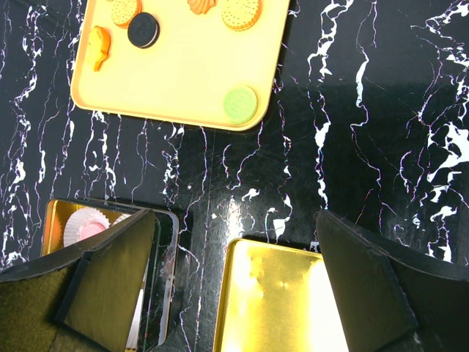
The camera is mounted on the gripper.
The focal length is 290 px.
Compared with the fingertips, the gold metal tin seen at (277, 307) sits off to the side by 4.6cm to the right.
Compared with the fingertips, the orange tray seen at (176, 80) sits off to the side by 7.6cm to the left.
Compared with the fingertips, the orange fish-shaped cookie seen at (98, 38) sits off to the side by 19.5cm to the left.
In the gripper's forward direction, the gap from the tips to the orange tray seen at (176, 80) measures 25.9cm.
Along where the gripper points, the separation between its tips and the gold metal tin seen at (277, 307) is 1.4cm.
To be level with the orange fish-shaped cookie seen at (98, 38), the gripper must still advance 33.3cm.
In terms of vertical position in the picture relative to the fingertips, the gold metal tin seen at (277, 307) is further down.
